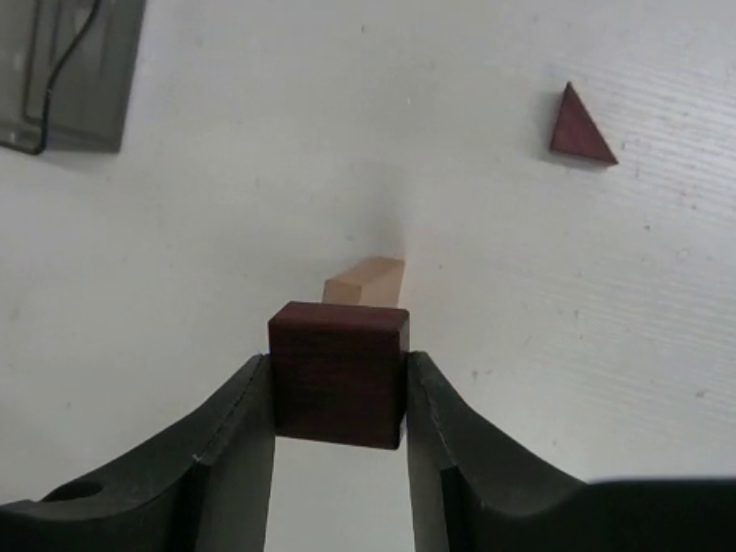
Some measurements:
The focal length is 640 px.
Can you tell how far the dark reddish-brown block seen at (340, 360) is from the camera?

137 millimetres

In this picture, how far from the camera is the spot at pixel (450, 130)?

306 millimetres

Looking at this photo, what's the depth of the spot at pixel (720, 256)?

285 millimetres

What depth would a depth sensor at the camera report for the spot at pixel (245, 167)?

333 millimetres

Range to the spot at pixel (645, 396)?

301 millimetres

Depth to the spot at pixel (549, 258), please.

303 millimetres

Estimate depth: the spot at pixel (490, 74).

298 millimetres

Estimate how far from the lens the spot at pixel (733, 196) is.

281 millimetres

